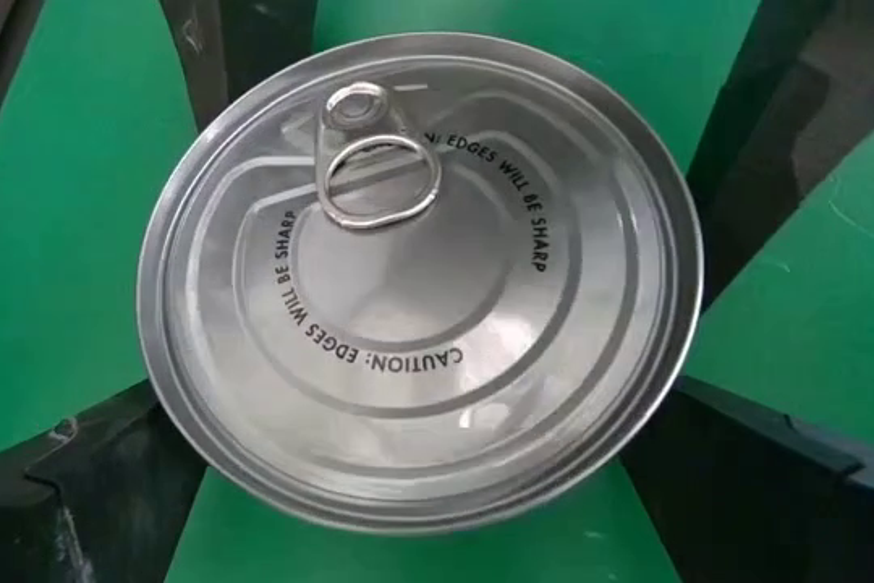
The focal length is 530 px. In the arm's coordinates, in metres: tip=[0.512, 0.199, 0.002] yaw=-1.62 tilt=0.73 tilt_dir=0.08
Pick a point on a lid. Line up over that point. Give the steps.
Lid: at (416, 308)
Going straight down, the gripper lands at: (424, 381)
Gap right in the image ≈ 0.000 m
Gap up in the image ≈ 0.004 m
Image right, in the arm's axes = (cos(yaw), sin(yaw)) = (cos(-1.62), sin(-1.62)) = (-0.049, -0.999)
Image up, in the arm's axes = (-sin(yaw), cos(yaw)) = (0.999, -0.049)
Move = gap right · image right + gap up · image up = 0.000 · (-0.049, -0.999) + 0.004 · (0.999, -0.049) = (0.004, 0.000) m
Target = tip + move = (0.512, 0.199) + (0.004, 0.000) = (0.516, 0.199) m
Length of the move = √(0.004² + 0.000²) = 0.004 m
Lined up to begin with (within 0.02 m)? 0.004 < 0.02, so yes
